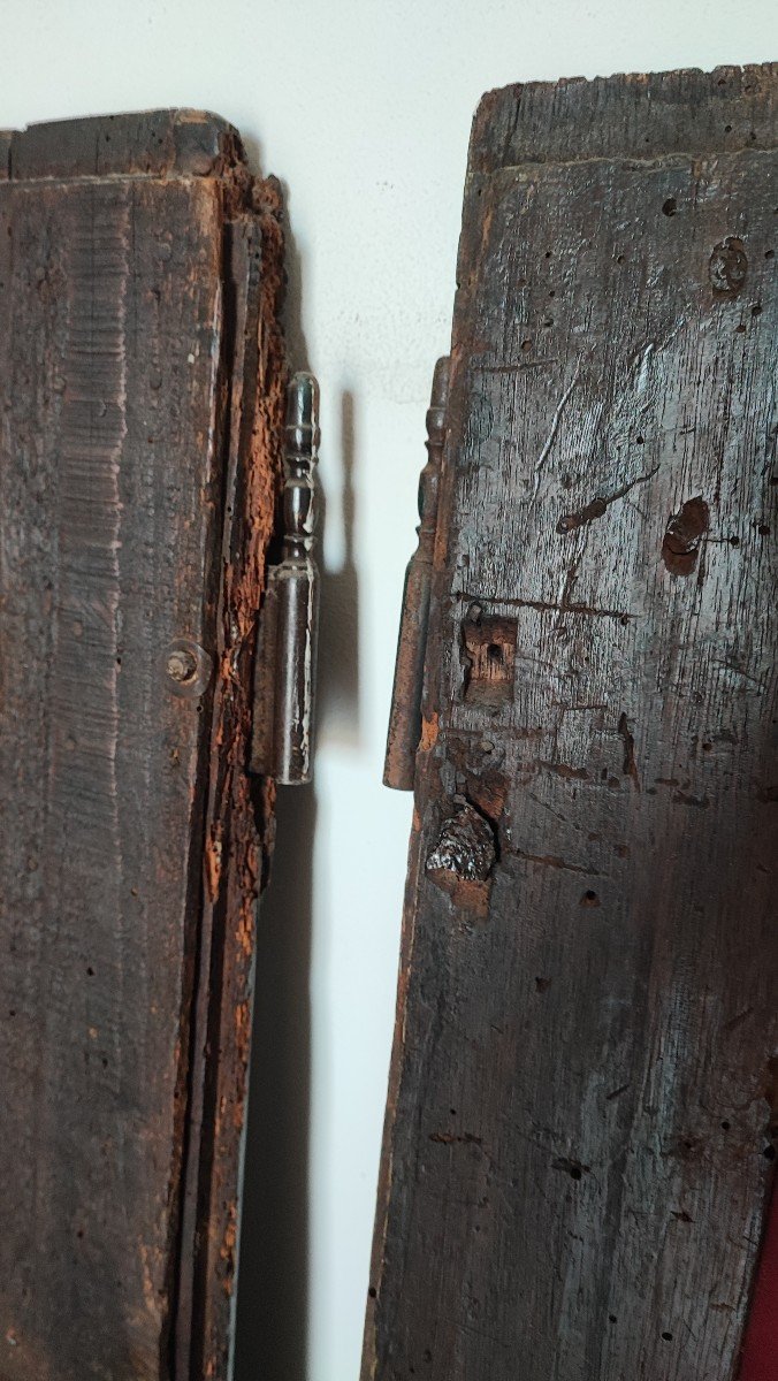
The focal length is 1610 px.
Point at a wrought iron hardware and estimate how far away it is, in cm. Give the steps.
Pixel: (418, 603)
Opposite edges: (397, 786), (447, 355)
Size in the image = √((447 - 397)² + (786 - 355)²) = 434 px
Physical size ≈ 13.5 cm
Distance = focal length × physical size / size in the image = 1610 × 13.5 / 434 = 50.1 cm
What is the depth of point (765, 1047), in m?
0.47
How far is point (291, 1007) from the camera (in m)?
0.61
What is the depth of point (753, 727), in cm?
46.2
